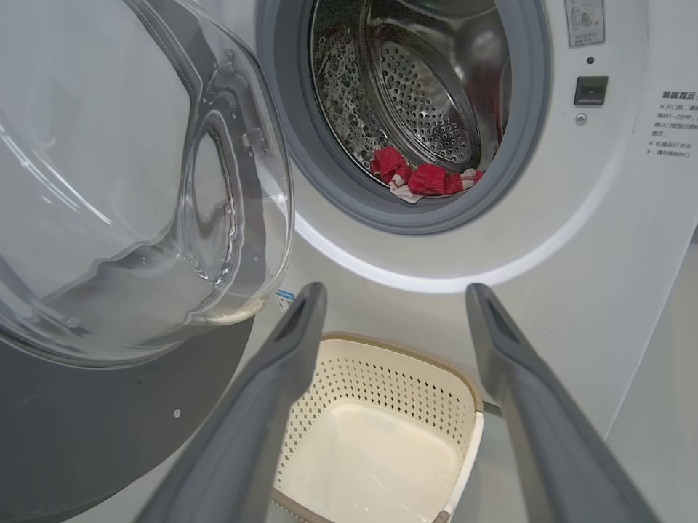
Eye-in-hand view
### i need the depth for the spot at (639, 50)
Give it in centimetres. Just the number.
20

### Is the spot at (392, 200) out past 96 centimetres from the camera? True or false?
false

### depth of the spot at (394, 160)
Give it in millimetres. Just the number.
448

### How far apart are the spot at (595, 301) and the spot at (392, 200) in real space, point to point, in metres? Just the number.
0.25

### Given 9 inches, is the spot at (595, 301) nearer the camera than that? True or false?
false

